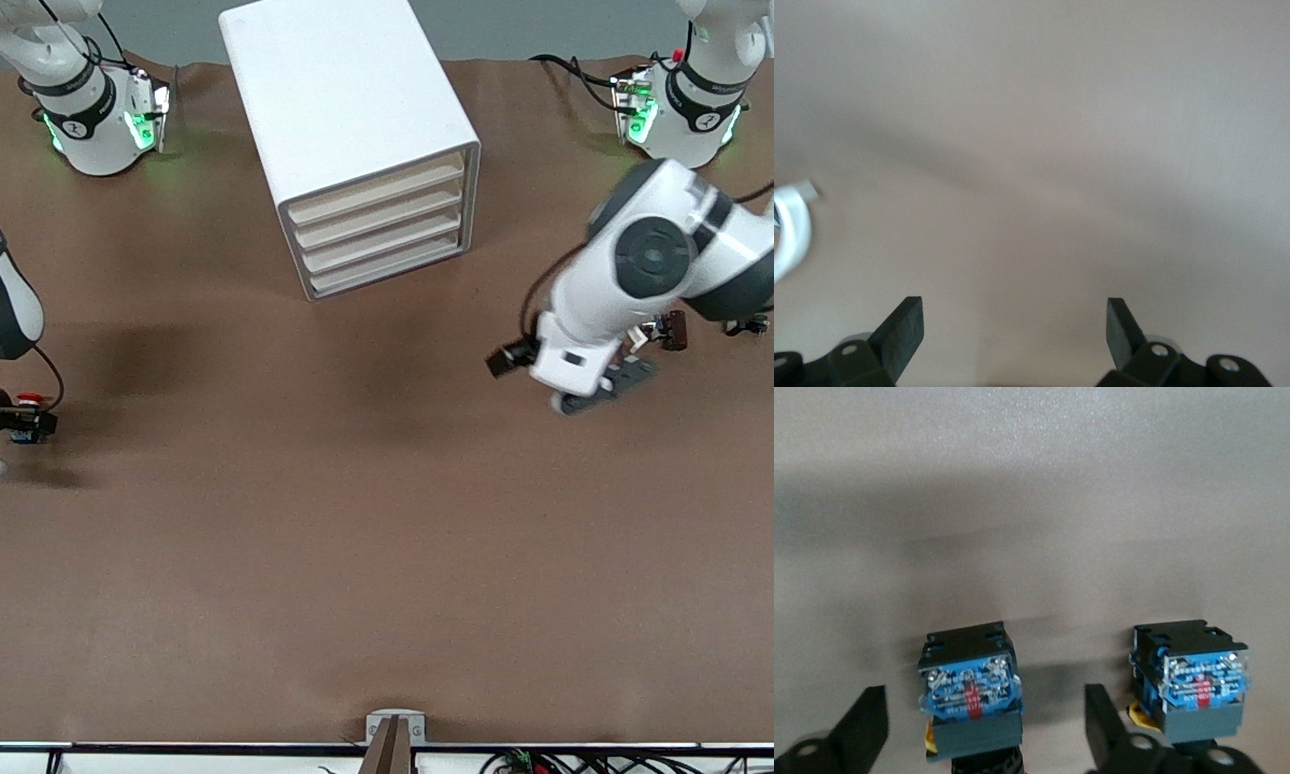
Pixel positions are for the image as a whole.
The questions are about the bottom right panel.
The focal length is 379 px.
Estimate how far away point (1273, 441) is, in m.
0.143
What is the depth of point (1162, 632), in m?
0.151
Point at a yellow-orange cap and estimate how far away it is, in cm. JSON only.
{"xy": [1141, 717], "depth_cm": 15.3}
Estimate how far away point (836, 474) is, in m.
0.130
